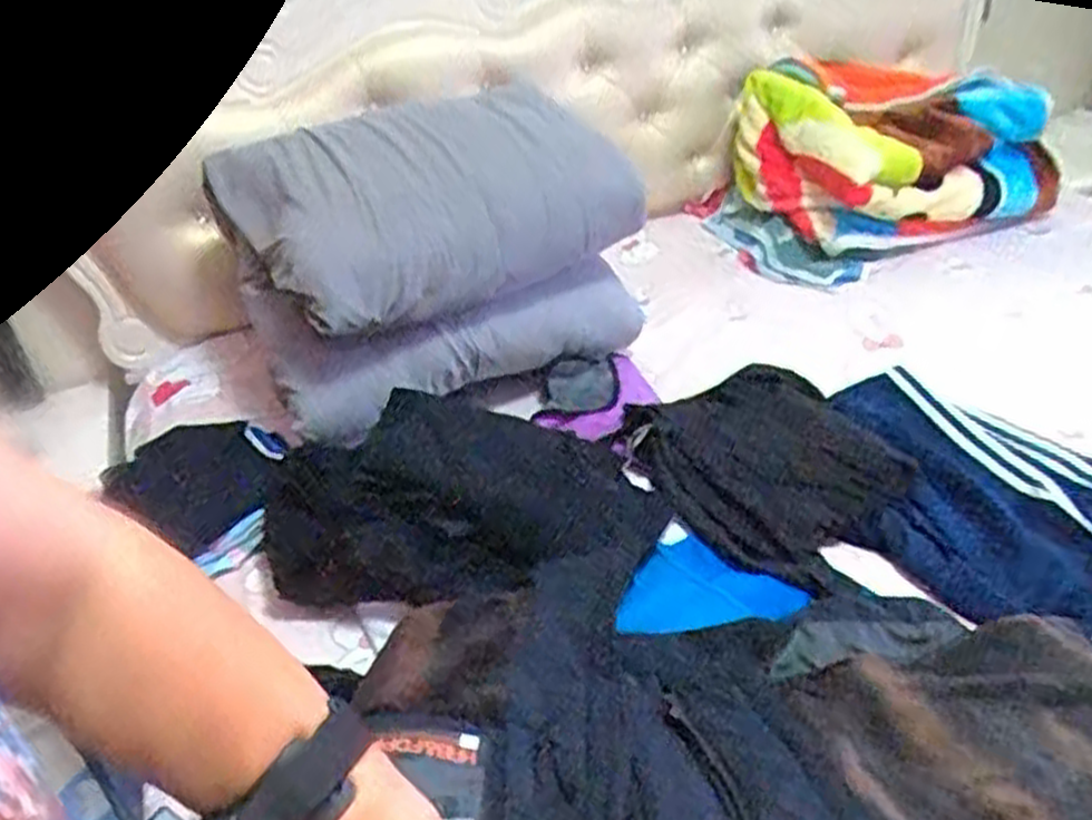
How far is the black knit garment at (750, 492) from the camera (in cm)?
102.3
